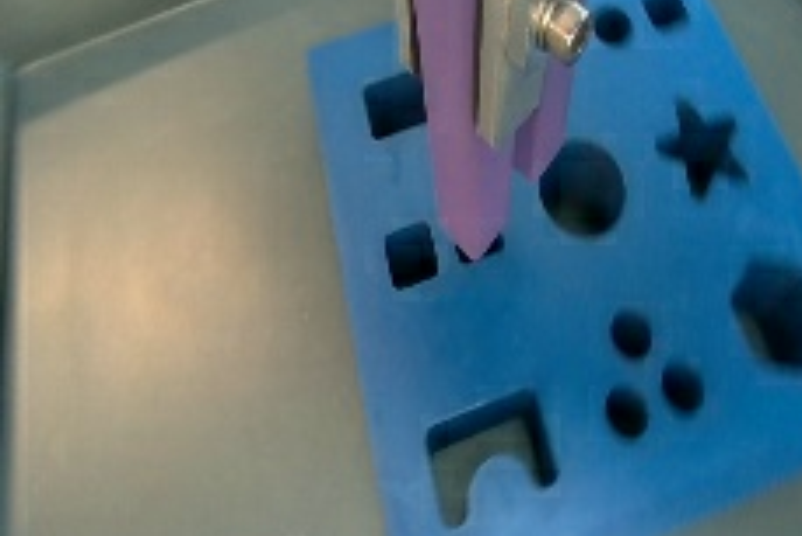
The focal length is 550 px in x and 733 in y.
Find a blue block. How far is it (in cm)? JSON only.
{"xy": [688, 334], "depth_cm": 24.7}
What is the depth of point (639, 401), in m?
0.240
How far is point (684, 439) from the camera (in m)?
0.230
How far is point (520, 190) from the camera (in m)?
0.276
